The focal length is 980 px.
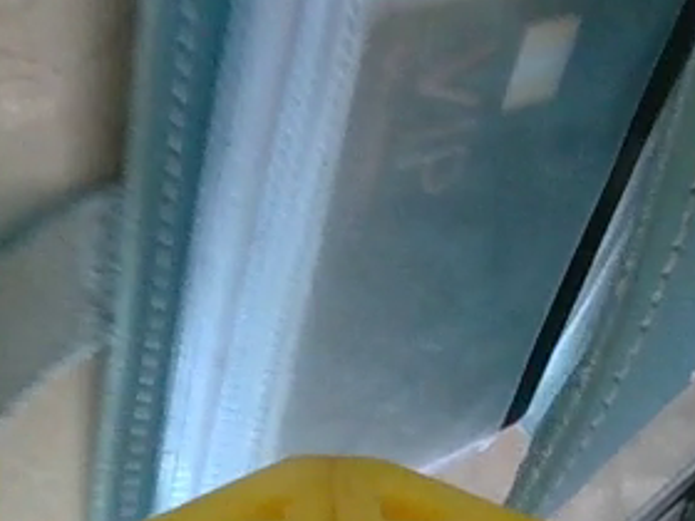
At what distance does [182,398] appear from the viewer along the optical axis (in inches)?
4.59

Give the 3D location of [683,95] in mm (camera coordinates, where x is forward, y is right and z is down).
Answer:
(107, 37, -18)

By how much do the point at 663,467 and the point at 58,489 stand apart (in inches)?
10.20

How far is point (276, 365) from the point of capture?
10.4 centimetres

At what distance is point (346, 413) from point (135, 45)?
48 millimetres

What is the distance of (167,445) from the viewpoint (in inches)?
4.91

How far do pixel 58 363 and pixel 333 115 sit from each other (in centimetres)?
4.8

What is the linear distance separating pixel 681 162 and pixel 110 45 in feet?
0.204

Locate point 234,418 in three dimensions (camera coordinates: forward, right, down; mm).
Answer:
(112, -13, 17)

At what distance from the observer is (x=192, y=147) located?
3.80 inches

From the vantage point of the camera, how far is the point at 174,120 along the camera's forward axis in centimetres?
9.5

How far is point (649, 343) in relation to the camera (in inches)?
4.76

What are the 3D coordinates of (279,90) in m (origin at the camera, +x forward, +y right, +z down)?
(0.087, -0.006, -0.015)

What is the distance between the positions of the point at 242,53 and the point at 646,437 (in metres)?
0.250

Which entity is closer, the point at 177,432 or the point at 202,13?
the point at 202,13

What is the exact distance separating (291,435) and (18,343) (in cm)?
3.2

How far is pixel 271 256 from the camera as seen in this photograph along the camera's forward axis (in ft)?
0.316

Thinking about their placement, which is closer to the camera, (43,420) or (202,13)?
(202,13)

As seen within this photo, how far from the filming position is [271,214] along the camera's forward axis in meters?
0.094

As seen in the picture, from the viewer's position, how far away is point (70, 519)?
0.425ft
